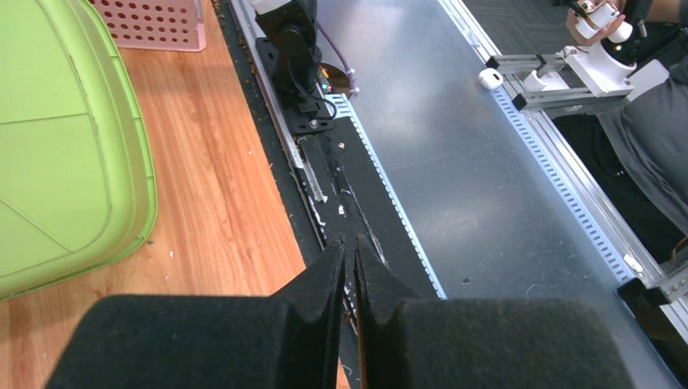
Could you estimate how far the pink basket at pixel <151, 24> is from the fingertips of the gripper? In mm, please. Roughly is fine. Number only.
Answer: 441
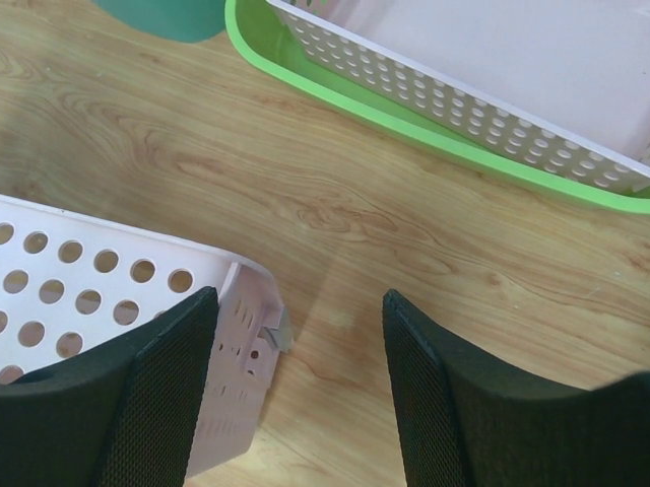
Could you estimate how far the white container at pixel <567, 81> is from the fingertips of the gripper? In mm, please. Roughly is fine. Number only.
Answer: 306
